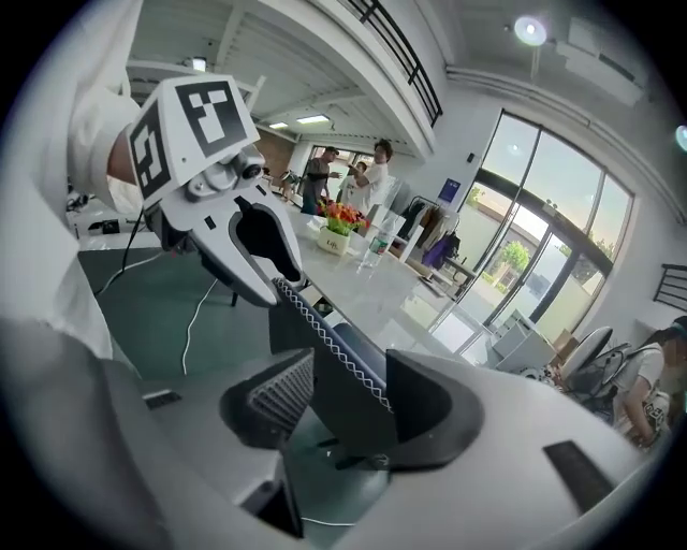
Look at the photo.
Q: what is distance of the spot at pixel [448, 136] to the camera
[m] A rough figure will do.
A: Estimated at 2.57 meters.
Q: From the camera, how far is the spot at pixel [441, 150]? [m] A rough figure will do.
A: 2.73 meters.
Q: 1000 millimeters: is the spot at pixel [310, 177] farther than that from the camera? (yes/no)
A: yes
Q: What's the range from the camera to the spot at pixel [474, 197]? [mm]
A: I'd estimate 2621 millimeters.
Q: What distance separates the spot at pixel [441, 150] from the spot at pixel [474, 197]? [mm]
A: The distance is about 1231 millimeters.
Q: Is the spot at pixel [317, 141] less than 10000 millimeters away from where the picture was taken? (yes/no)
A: yes
